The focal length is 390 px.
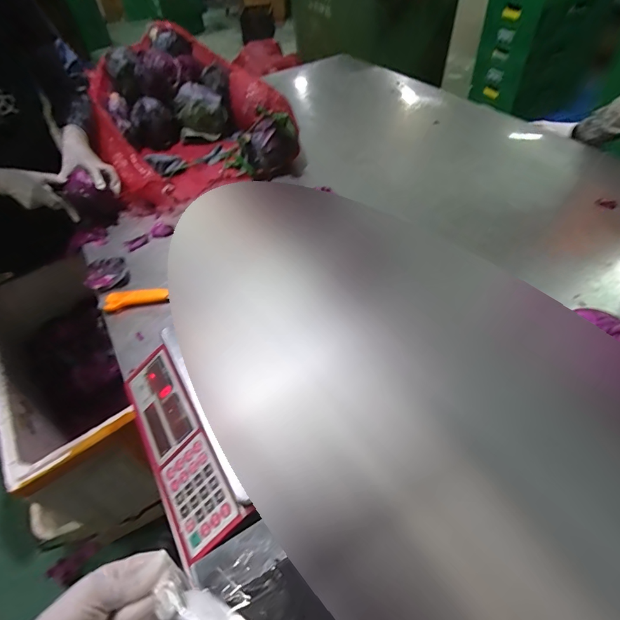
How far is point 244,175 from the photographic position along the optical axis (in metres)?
1.056

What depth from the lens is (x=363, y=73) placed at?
1.462 metres

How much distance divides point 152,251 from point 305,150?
19.49 inches

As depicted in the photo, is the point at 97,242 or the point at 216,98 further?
the point at 216,98

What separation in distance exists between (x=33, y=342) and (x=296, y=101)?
147.7 cm

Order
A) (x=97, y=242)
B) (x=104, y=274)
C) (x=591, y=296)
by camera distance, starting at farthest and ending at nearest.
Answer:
(x=97, y=242) > (x=104, y=274) > (x=591, y=296)

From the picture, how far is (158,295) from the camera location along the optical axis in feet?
2.534

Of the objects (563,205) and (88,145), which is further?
(88,145)

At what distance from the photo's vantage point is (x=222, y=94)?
119.8 centimetres

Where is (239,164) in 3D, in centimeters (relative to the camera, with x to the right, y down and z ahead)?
(-19.8, -40.7, 108.1)

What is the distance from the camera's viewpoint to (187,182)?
1.060 metres

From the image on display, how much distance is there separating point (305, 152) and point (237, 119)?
8.74 inches

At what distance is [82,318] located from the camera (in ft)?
3.524

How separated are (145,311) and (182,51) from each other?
88.8cm

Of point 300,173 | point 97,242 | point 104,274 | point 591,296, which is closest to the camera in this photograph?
point 591,296

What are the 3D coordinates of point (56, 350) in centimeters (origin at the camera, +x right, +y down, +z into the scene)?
(-67.0, 10.6, 102.1)

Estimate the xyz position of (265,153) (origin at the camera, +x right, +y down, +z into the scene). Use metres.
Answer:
(-0.118, -0.413, 1.022)

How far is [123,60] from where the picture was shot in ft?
3.745

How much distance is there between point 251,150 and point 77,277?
2.038ft

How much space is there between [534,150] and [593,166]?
0.481 feet

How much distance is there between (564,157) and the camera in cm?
103.1

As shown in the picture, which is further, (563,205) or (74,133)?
(74,133)

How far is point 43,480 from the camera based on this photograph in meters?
0.734
